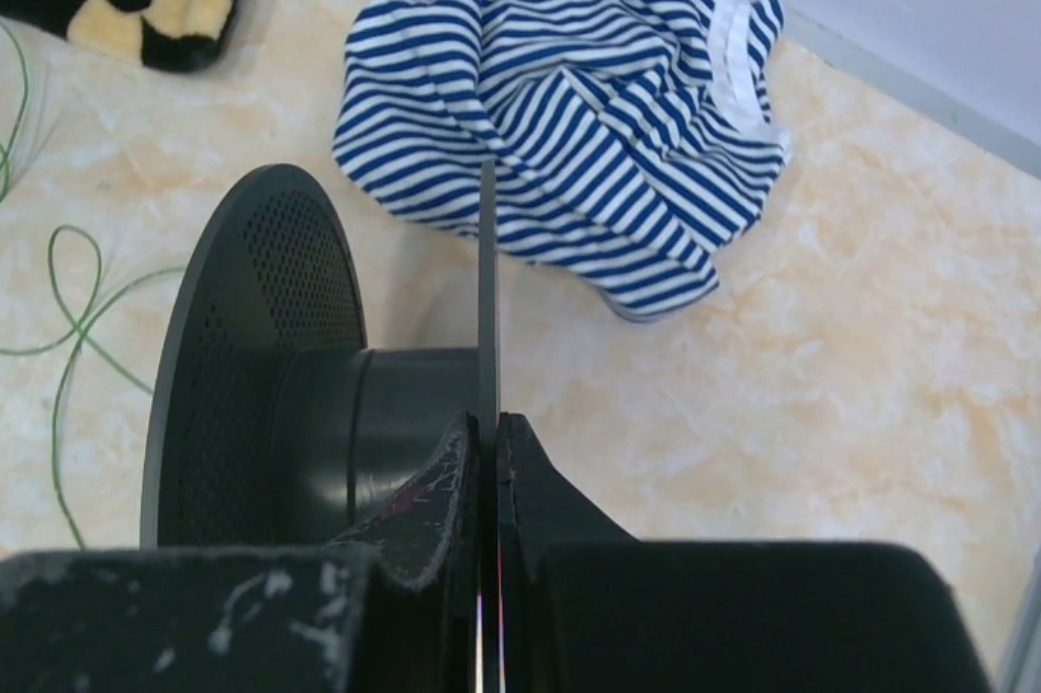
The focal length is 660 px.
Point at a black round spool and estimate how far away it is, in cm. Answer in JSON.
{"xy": [301, 416], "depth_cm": 19.7}
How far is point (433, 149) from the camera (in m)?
0.322
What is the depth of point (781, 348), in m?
0.369
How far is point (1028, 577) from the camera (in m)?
0.373
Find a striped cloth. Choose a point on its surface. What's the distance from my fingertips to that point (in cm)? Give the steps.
Where the fingertips would meet: at (495, 424), depth ≈ 14.9 cm
Striped cloth: at (568, 71), depth ≈ 32.1 cm
Ahead = object depth − fingertip depth = 32.1 − 14.9 = 17.2 cm
Right of the fingertips ≈ 3.1 cm
Down from the fingertips ≈ -14.9 cm
Straight-line distance = √(ahead² + right² + down²) = √(17.2² + 3.1² + (-14.9)²) = 23.0 cm
